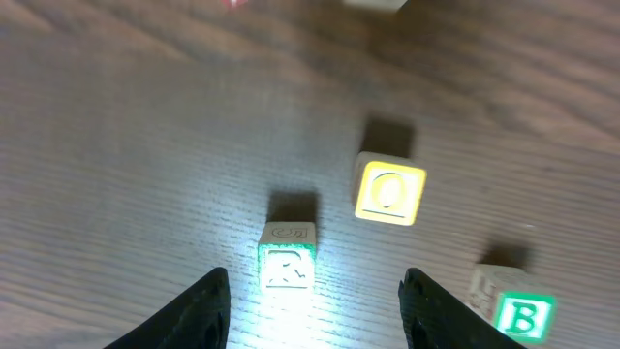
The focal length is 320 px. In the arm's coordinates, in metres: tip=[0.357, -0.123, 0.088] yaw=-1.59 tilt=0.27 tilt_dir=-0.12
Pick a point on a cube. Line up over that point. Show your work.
Cube: pixel (287, 243)
Where the gripper would land: (306, 201)
Error right in the picture ≈ -0.010 m
Error up in the picture ≈ -0.015 m
Picture right, in the arm's axes = (cos(yaw), sin(yaw)) = (cos(-1.59), sin(-1.59)) = (-0.019, -1.000)
Picture up, in the arm's axes = (-sin(yaw), cos(yaw)) = (1.000, -0.019)
Move = error right × picture right + error up × picture up = -0.010 × (-0.019, -1.000) + (-0.015) × (1.000, -0.019) = (-0.015, 0.010) m
New position = tip + move = (0.357, -0.123) + (-0.015, 0.010) = (0.342, -0.113) m
Length of the move = √((-0.015)² + 0.010²) = 0.018 m
Lined up before moving (within 0.02 m)? 0.018 < 0.02, so yes
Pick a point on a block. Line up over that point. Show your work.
Block: pixel (513, 301)
Where the gripper would land: (306, 201)
Error right in the picture ≈ 0.112 m
Error up in the picture ≈ -0.047 m
Picture right, in the arm's axes = (cos(yaw), sin(yaw)) = (cos(-1.59), sin(-1.59)) = (-0.019, -1.000)
Picture up, in the arm's axes = (-sin(yaw), cos(yaw)) = (1.000, -0.019)
Move = error right × picture right + error up × picture up = 0.112 × (-0.019, -1.000) + (-0.047) × (1.000, -0.019) = (-0.049, -0.111) m
New position = tip + move = (0.357, -0.123) + (-0.049, -0.111) = (0.308, -0.234) m
Length of the move = √((-0.049)² + (-0.111)²) = 0.121 m
Lined up before moving (within 0.02 m)? 0.121 ≥ 0.02, so no
